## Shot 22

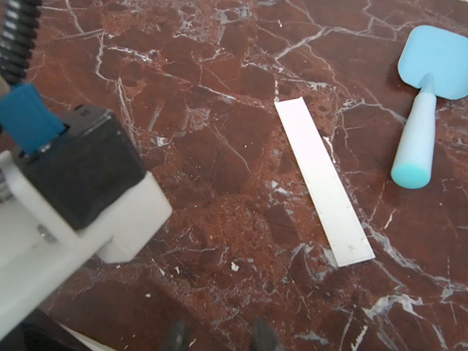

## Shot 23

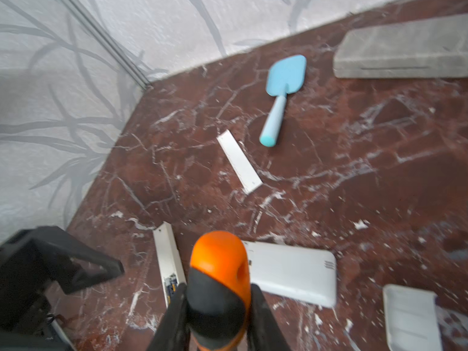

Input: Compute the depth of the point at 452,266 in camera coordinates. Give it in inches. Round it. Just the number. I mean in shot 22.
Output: 9
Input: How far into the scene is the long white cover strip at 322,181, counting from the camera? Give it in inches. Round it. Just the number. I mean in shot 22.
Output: 10
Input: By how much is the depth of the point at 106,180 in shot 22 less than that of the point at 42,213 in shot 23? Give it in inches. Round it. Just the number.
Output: 19
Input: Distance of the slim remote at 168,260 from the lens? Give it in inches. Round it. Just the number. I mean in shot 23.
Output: 13
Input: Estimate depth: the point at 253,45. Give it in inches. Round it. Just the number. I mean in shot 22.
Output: 13
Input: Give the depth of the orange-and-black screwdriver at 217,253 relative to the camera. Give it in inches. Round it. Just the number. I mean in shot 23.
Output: 3
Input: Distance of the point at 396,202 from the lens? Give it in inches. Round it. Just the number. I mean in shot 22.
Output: 10
